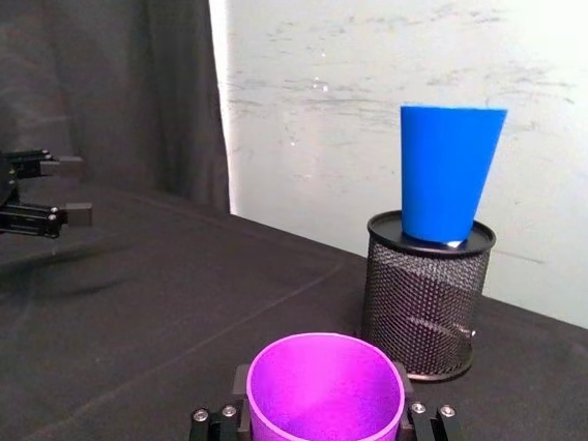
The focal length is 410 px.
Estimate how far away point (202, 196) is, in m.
1.012
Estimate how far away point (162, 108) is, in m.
0.869
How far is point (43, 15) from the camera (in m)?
0.684
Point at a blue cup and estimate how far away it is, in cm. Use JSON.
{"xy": [448, 143], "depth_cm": 23.4}
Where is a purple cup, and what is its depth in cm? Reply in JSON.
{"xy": [324, 391], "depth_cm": 16.7}
